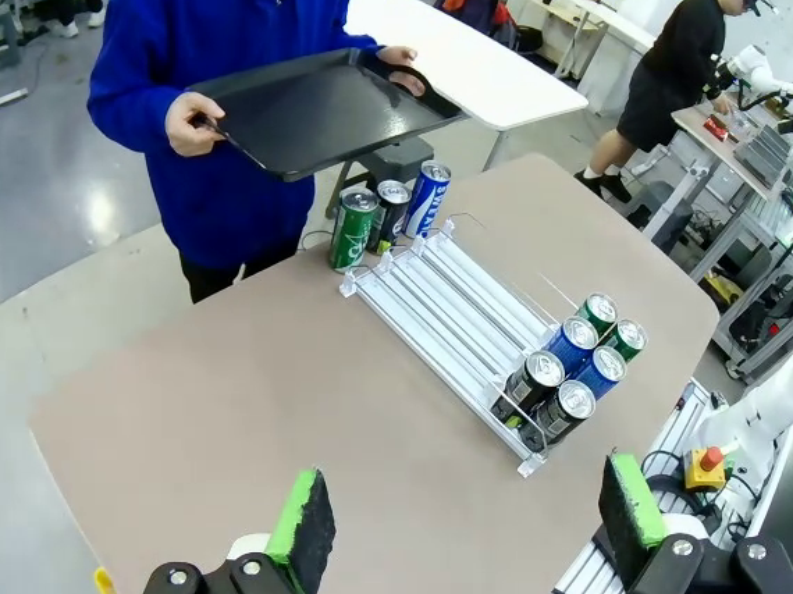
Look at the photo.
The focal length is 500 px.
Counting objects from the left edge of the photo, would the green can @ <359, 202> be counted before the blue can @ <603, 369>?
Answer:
yes
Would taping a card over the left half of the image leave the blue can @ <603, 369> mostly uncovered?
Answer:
yes
